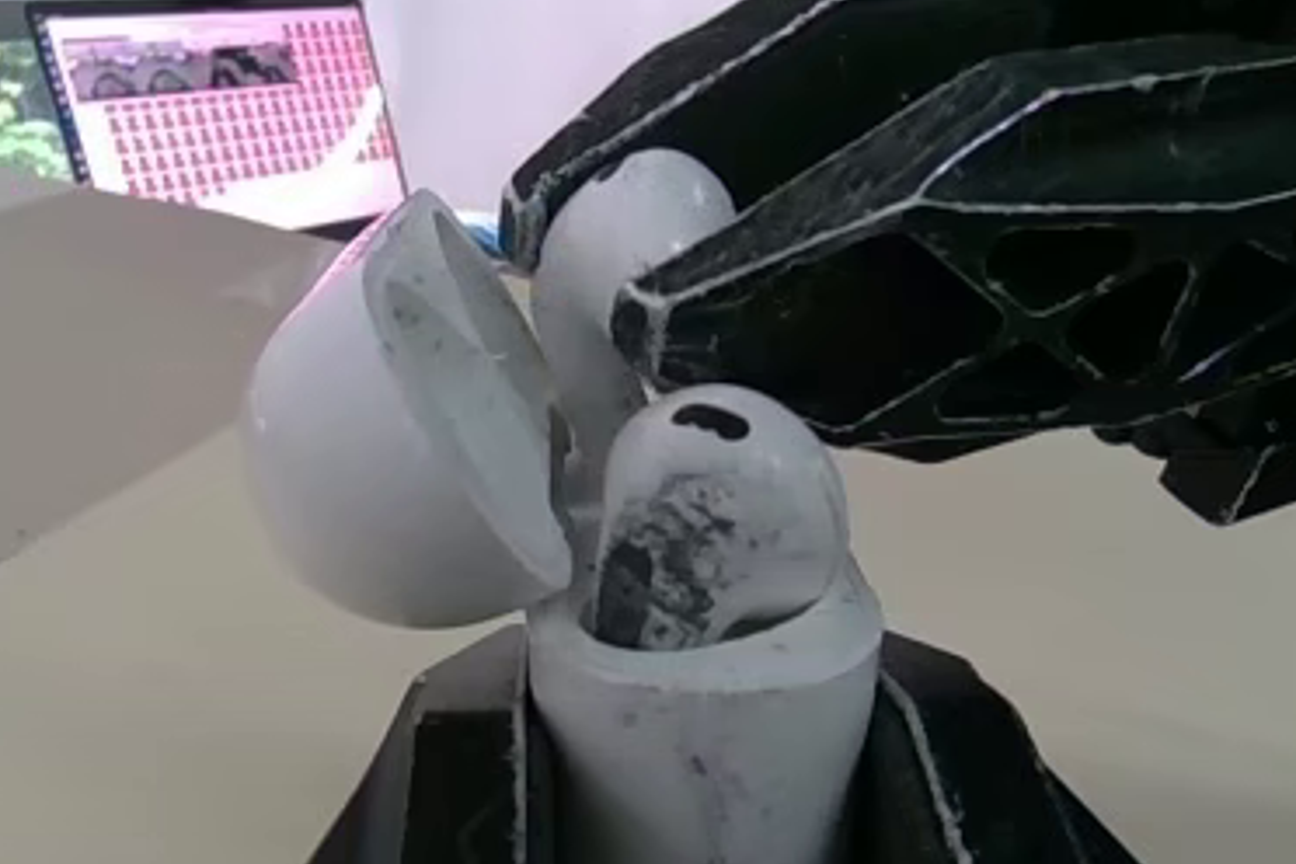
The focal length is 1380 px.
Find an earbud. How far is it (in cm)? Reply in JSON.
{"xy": [726, 499], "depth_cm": 7.1}
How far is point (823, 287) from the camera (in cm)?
8.4
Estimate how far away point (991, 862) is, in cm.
6.7
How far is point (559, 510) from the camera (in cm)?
7.4
